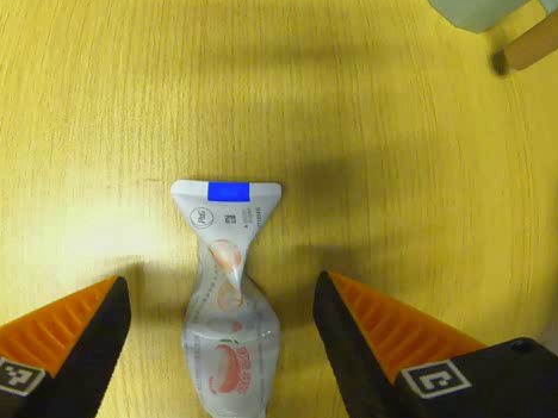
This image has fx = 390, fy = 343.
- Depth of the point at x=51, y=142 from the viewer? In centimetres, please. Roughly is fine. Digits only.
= 17
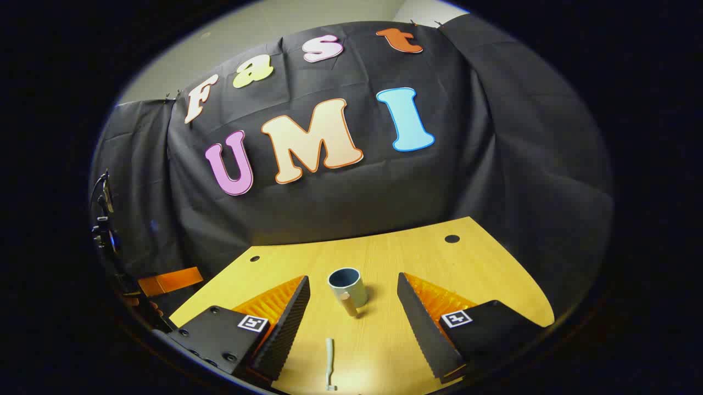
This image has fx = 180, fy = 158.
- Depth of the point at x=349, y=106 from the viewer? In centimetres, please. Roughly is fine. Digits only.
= 60
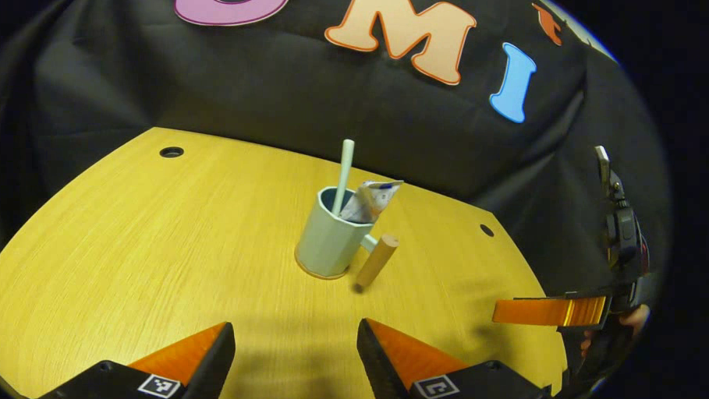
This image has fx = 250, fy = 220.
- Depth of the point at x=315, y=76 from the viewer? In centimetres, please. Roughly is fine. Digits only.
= 43
